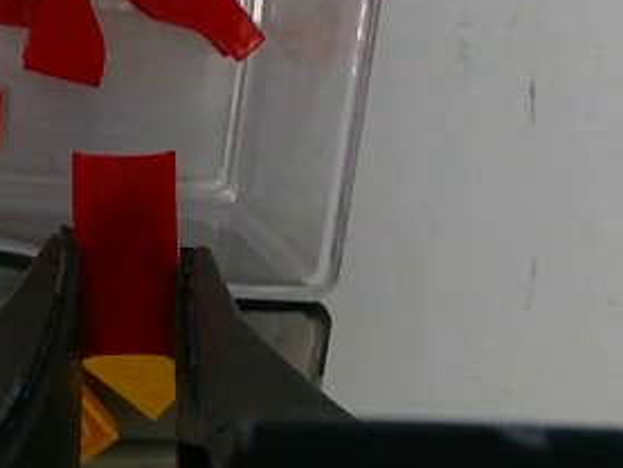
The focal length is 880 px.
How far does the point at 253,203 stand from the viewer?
0.250m

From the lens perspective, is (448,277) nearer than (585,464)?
No

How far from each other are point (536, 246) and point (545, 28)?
2.64 inches

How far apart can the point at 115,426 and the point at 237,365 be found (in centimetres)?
16.7

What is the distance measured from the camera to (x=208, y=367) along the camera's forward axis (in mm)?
92

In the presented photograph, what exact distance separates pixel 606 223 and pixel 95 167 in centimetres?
19.9

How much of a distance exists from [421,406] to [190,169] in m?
0.109

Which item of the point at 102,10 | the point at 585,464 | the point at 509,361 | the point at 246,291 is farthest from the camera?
the point at 509,361

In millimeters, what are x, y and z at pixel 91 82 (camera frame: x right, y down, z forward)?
(-55, -38, 212)

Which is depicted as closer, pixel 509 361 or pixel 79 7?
pixel 79 7

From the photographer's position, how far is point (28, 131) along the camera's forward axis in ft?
0.724

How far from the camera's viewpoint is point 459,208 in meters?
0.273

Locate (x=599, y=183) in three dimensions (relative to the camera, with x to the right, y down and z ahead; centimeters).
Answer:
(8.7, -1.6, 28.7)

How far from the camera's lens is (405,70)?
0.254 meters

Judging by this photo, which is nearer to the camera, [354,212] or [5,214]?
[5,214]

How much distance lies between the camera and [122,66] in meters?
0.224

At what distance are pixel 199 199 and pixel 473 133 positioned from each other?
0.084 metres

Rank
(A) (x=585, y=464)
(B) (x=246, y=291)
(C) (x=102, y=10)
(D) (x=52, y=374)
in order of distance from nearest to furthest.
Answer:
1. (A) (x=585, y=464)
2. (D) (x=52, y=374)
3. (B) (x=246, y=291)
4. (C) (x=102, y=10)

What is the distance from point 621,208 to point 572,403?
0.218ft

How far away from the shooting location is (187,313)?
0.109 metres

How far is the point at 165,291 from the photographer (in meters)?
0.134

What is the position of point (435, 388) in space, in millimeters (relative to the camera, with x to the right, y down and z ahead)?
(37, 47, 289)

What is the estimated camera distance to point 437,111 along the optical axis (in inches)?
10.29
